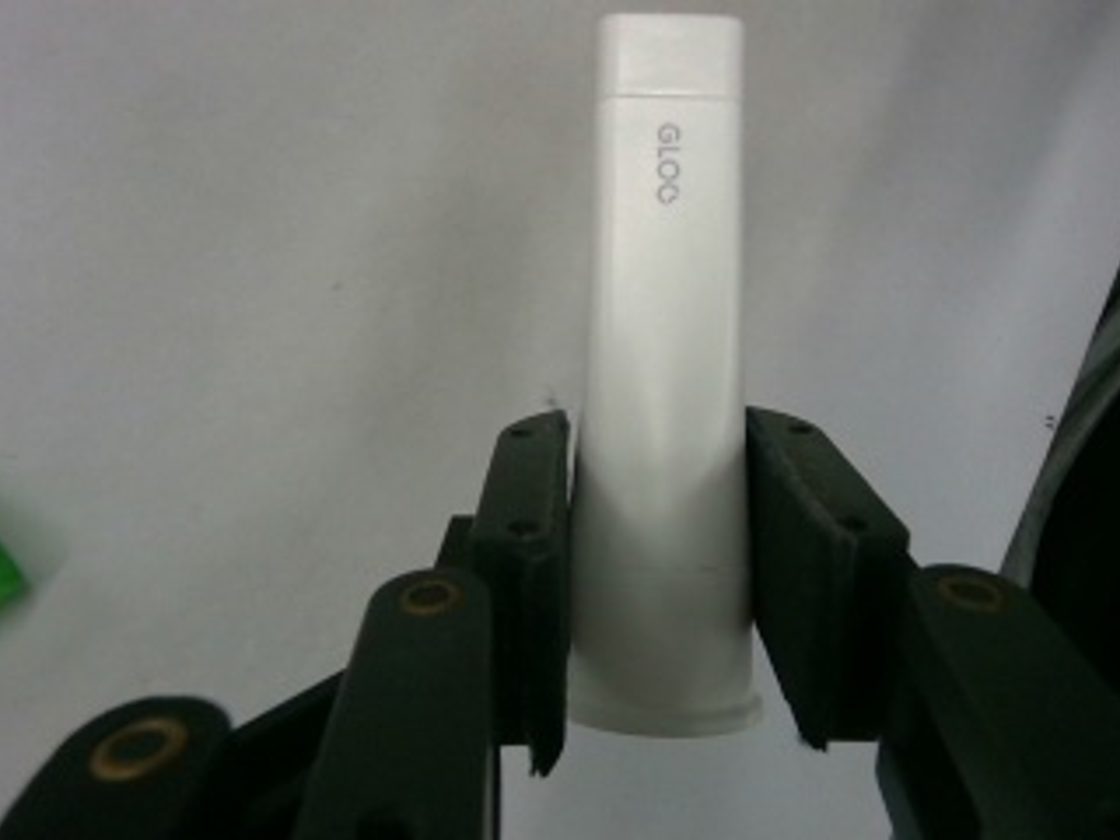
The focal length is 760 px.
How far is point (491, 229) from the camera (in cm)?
14.9
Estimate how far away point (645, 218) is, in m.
0.082
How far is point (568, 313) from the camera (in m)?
0.149
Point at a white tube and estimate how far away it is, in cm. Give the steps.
Location: (659, 579)
Endpoints: (589, 374), (740, 374)
Apparent span = 740 - 589 = 151 px
Actual span ~ 1.6 cm
Distance = focal length * actual span / apparent span = 760 * 1.6 / 151 = 8.1 cm
